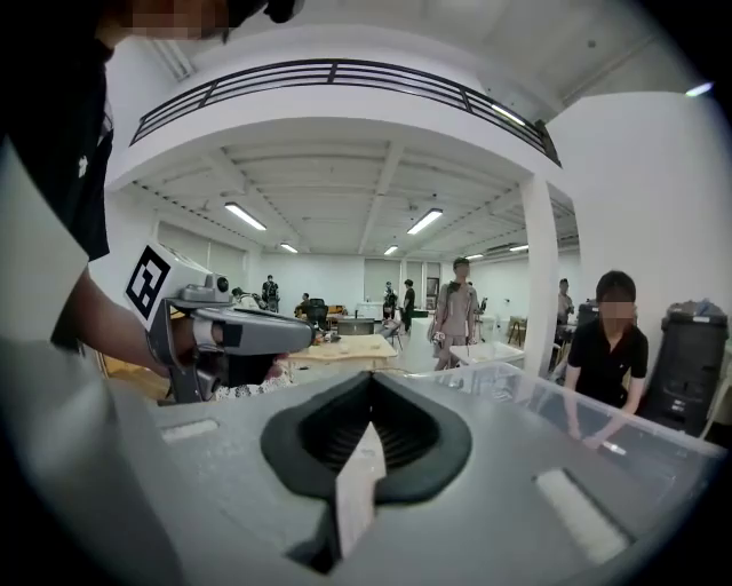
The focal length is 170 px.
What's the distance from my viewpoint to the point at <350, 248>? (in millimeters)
~5182 millimeters
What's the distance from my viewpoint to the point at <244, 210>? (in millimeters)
~2160 millimeters
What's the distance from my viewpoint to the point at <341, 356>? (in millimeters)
~1643 millimeters
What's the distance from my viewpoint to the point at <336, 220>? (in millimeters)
~3533 millimeters
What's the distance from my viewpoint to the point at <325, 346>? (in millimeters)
~1885 millimeters
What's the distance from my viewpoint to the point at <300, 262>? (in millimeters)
~5244 millimeters
